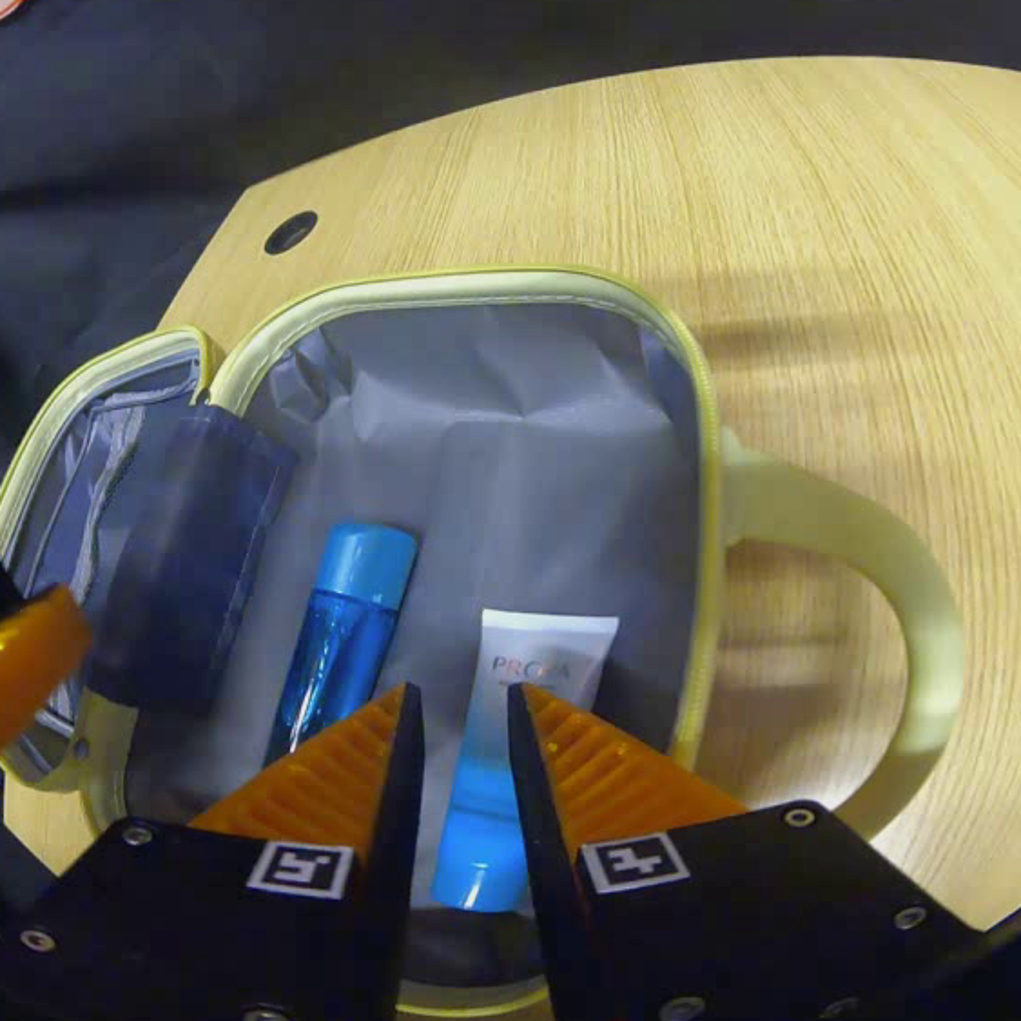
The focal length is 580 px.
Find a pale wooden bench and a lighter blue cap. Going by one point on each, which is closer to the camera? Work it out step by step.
Pale wooden bench: at (913, 312), depth: about 18.8 cm
Lighter blue cap: at (372, 561), depth: about 23.1 cm
Depths: 18.8 < 23.1
Closer: pale wooden bench
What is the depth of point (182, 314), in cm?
46.5
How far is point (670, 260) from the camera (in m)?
0.258
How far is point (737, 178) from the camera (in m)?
0.262
